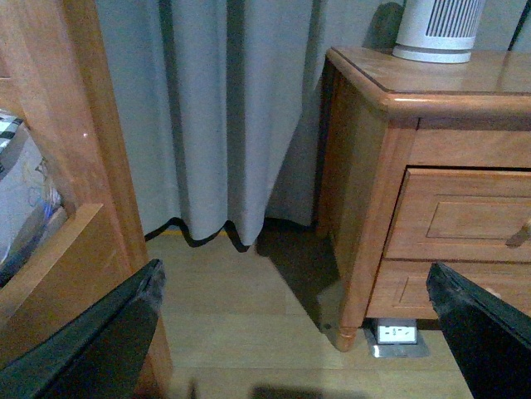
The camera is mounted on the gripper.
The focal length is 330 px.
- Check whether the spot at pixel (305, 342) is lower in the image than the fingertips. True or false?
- True.
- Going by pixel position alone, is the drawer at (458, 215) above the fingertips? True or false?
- True.
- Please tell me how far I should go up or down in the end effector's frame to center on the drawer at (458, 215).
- Down 0.164 m.
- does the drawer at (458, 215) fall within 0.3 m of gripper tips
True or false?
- False.
